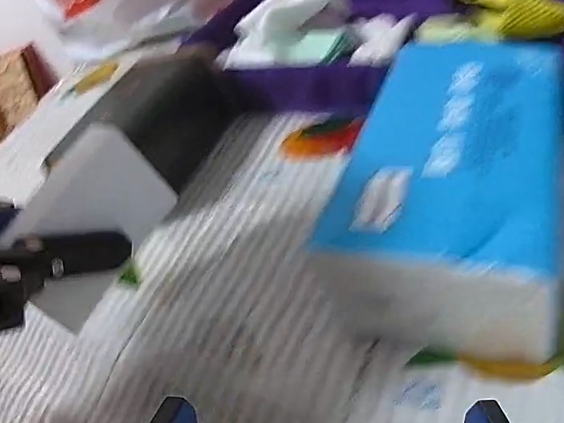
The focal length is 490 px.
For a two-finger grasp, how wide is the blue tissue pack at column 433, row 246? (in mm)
83 mm
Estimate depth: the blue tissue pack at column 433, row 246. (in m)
0.156 m
